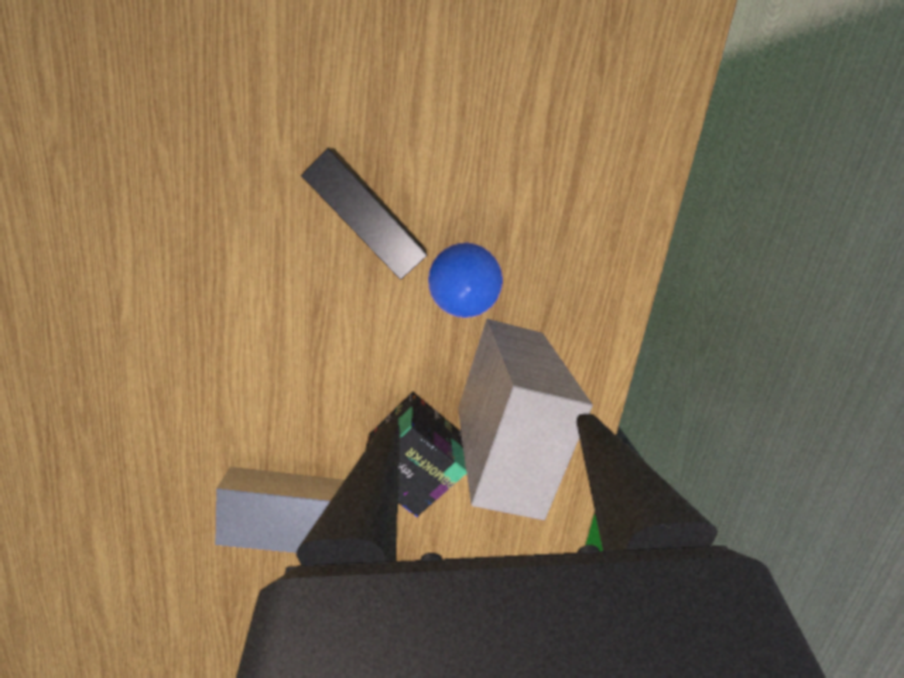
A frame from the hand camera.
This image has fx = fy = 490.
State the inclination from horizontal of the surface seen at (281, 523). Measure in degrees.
0 degrees
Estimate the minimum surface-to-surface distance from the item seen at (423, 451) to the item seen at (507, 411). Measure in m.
0.014 meters
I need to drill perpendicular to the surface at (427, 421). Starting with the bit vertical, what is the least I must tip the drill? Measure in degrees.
90 degrees
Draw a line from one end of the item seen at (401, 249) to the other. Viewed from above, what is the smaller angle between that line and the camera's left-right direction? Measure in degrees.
48 degrees
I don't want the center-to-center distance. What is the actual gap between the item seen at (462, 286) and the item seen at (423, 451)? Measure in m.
0.085 meters
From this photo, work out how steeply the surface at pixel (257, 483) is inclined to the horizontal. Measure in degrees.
90 degrees
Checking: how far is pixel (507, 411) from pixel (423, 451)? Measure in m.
0.113 meters
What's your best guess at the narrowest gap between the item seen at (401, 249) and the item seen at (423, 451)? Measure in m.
0.106 meters
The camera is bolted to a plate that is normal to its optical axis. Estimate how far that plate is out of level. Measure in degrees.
20 degrees
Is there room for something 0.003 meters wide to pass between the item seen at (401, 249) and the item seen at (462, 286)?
yes
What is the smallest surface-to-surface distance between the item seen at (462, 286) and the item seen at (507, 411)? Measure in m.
0.016 meters
